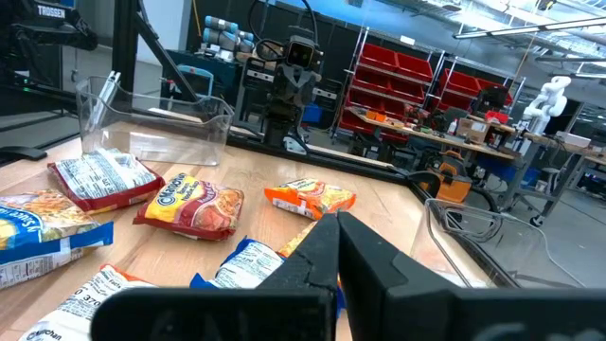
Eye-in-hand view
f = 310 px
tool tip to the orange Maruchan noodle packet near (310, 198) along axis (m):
0.346
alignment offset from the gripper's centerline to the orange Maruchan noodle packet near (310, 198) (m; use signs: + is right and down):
-0.003, 0.155
